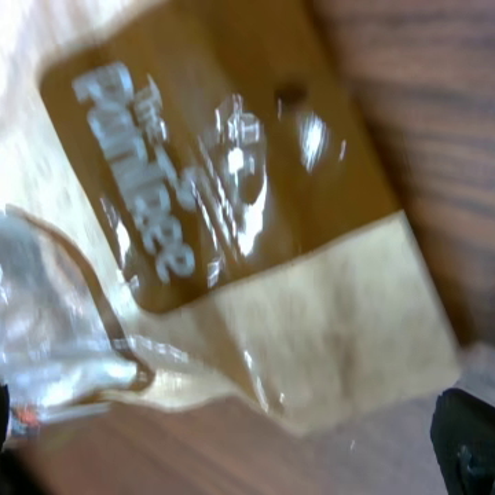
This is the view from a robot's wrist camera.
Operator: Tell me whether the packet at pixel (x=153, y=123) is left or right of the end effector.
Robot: left
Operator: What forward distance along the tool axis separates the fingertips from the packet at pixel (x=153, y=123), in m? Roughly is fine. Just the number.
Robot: 0.05
